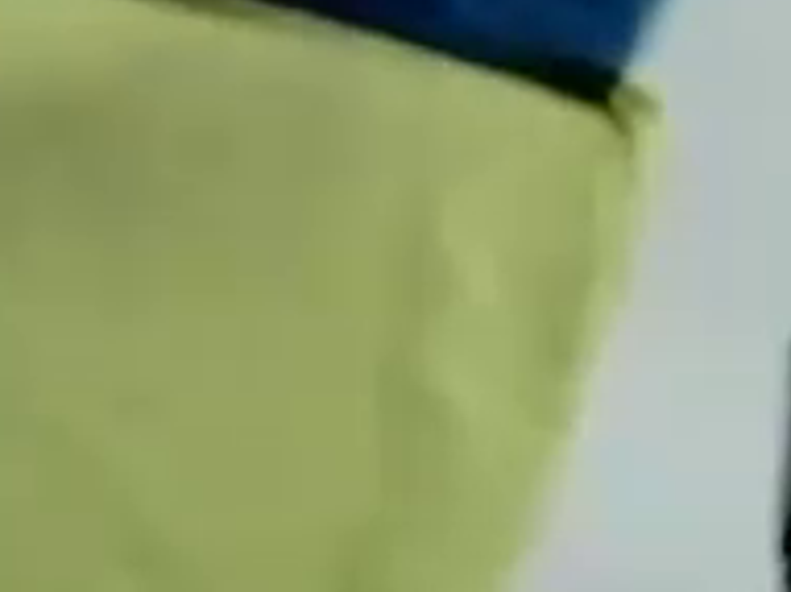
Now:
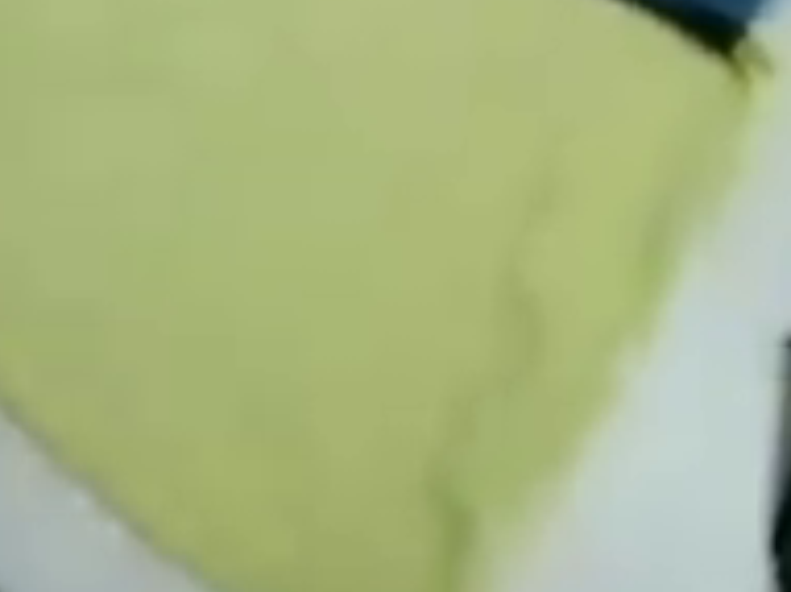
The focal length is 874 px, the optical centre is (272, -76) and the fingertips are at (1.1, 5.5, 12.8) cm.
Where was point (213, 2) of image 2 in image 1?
[64, 140]
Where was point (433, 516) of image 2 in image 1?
out of view
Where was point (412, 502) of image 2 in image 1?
out of view
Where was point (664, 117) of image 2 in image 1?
[545, 182]
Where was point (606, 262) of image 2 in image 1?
[508, 345]
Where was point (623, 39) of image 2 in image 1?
[491, 107]
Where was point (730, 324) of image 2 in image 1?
[650, 380]
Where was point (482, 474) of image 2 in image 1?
[408, 587]
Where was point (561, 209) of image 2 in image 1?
[450, 296]
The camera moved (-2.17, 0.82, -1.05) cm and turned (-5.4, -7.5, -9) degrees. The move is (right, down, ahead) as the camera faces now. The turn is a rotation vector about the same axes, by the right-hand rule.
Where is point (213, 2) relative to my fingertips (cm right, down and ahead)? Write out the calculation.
Match in image 1: (64, 140)
Lens distortion: too large to triangulate
Depth by eye ≈ 34.1 cm
Right of the camera = (x − centre x) × depth ÷ focal length = (213 − 272) × 34.1 ÷ 874 = -2.3 cm
Down from the camera = (y − centre y) × depth ÷ focal length = (2 − (-76)) × 34.1 ÷ 874 = 3.0 cm
Offset = (right, down, depth) − fingertips = (-2.3, 3.0, 34.1) − (1.1, 5.5, 12.8) = (-3.4, -2.5, 21.3) cm
Between the fingers? no
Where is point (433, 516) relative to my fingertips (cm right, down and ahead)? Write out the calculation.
Match in image 1: out of view, so can't triangulate
Depth by eye ≈ 17.4 cm
Right of the camera ≈ 3.9 cm
Down from the camera ≈ 14.4 cm
Offset = (right, down, depth) − fingertips = (3.9, 14.4, 17.4) − (1.1, 5.5, 12.8) = (2.8, 8.9, 4.6) cm
Between the fingers? no
